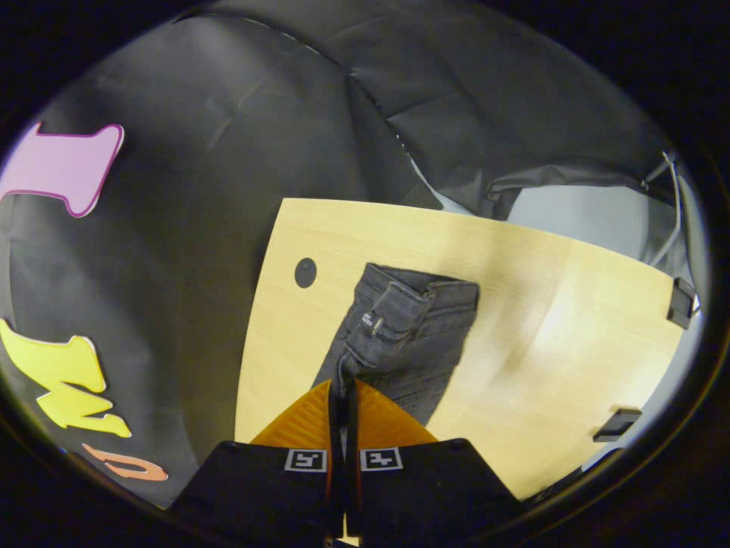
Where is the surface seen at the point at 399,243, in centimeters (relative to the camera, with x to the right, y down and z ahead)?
(4.7, -4.7, 32.1)

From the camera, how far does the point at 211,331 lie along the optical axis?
39.7 cm

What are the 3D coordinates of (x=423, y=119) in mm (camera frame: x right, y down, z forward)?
(182, -498, 549)

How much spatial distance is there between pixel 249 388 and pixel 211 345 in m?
0.172

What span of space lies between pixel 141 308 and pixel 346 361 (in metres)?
0.359

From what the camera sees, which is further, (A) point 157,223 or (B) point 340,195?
(B) point 340,195

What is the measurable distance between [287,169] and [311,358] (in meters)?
0.414

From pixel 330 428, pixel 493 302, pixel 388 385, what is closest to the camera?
pixel 330 428

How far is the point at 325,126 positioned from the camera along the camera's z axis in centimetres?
42.7

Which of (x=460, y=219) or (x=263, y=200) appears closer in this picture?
(x=460, y=219)

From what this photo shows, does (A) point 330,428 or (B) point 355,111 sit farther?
(B) point 355,111

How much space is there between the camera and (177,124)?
0.729 feet

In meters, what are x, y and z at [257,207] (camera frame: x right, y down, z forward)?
(-0.208, -0.151, 0.426)

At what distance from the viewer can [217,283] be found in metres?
0.393

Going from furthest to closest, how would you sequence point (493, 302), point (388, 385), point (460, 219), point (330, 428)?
point (460, 219) → point (493, 302) → point (388, 385) → point (330, 428)

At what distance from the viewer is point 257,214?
43.2cm

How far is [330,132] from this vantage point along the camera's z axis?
442 millimetres

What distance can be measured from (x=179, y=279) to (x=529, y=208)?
1107 millimetres

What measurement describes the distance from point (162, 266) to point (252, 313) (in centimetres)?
24.3

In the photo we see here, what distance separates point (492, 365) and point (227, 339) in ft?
1.603

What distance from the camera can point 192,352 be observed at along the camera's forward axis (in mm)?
361

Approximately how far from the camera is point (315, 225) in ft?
1.370

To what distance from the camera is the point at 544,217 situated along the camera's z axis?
733 millimetres
